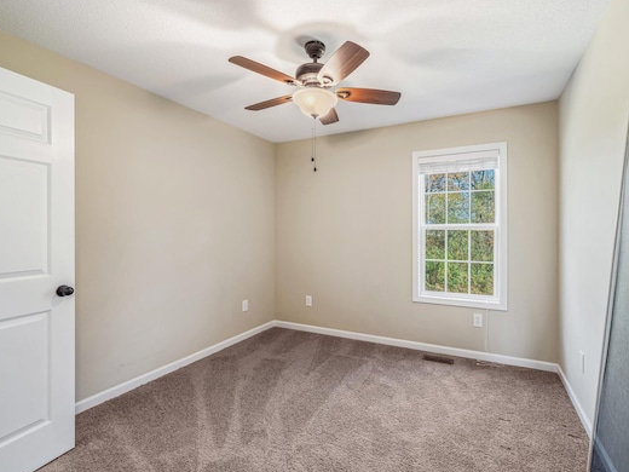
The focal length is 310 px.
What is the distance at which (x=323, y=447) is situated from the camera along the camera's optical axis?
6.06 ft

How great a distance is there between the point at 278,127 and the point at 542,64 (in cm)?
245

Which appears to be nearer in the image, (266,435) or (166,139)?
(266,435)

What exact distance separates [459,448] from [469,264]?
1.76 meters

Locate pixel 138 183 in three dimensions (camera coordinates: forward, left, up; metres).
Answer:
(2.65, 1.40, 0.43)

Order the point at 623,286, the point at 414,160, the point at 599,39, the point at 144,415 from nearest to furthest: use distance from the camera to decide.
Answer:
1. the point at 623,286
2. the point at 599,39
3. the point at 144,415
4. the point at 414,160

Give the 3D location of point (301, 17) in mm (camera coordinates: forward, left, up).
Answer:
(1673, 60, 1175)

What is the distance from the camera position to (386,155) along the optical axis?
3.38 meters

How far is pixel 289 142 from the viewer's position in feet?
13.2

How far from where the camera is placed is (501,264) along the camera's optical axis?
9.33 feet

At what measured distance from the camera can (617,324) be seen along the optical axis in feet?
4.51

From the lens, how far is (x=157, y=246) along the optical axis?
2808 millimetres

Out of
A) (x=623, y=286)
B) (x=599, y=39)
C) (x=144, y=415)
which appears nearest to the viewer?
(x=623, y=286)

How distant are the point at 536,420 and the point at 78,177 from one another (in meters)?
3.49

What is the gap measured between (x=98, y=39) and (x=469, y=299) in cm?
355

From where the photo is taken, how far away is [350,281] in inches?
143

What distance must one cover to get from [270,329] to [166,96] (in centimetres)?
276

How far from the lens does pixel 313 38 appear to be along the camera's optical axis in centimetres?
185

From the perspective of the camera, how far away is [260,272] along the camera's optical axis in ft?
12.9

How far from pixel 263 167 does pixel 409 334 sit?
2595mm

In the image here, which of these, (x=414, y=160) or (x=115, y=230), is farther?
(x=414, y=160)

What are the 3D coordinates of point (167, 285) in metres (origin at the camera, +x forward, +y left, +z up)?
(2.89, 1.28, -0.43)

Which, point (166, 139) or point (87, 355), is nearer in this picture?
point (87, 355)
